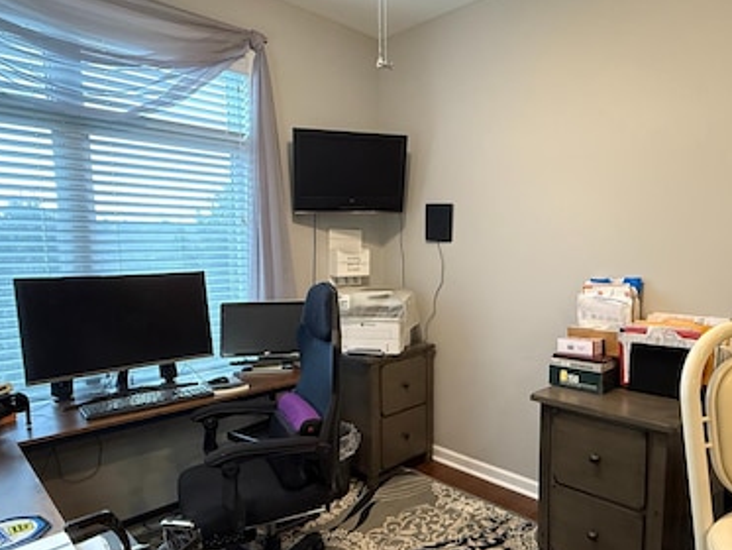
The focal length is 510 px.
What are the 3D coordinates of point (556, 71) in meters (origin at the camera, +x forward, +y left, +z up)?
(2.41, -0.95, 0.98)

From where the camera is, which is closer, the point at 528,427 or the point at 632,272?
the point at 632,272

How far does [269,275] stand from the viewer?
2.85m

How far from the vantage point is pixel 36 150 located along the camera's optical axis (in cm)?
236

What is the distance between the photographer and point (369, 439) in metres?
2.74

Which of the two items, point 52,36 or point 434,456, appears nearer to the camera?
point 52,36

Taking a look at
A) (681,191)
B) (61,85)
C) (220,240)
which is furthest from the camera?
(220,240)

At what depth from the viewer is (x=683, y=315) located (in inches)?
77.4

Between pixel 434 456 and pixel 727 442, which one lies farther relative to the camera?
pixel 434 456

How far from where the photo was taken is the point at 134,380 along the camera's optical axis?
2544 mm

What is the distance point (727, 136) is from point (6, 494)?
2.64m

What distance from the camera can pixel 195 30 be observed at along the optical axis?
8.65 feet

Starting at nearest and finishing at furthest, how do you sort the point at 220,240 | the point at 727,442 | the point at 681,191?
the point at 727,442 → the point at 681,191 → the point at 220,240

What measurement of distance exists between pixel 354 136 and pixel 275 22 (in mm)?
703

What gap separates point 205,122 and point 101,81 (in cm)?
47

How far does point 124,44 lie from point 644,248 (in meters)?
2.46

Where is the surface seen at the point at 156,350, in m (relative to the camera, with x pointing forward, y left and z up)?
(2.35, 0.88, -0.34)

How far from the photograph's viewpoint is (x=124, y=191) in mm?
2573

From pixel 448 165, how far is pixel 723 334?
2223mm

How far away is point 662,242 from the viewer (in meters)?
2.03

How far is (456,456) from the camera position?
9.66 feet

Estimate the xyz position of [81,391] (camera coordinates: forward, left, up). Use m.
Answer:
(2.38, 1.20, -0.52)

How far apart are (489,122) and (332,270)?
1270mm
